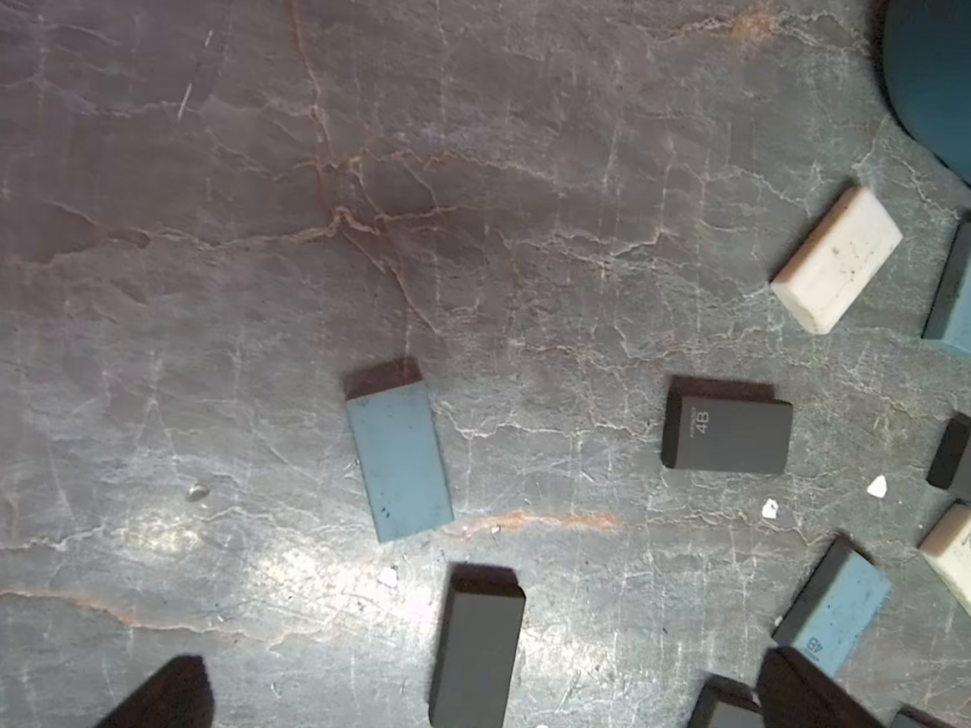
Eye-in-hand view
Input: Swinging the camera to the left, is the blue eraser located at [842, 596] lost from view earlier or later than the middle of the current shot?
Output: earlier
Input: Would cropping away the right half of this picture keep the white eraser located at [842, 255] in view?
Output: no
